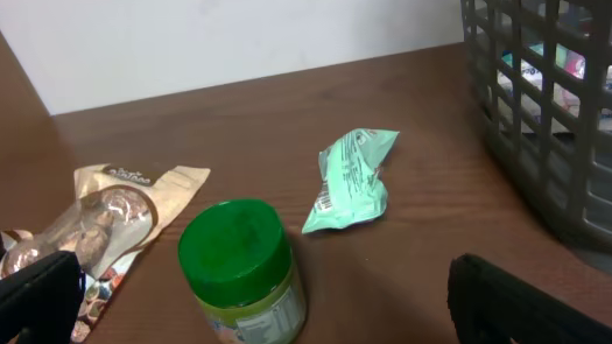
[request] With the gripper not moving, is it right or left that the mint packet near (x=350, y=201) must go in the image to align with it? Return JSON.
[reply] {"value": "left"}
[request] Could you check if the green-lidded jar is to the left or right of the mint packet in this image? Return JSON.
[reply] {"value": "left"}
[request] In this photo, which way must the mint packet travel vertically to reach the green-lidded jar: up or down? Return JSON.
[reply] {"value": "down"}
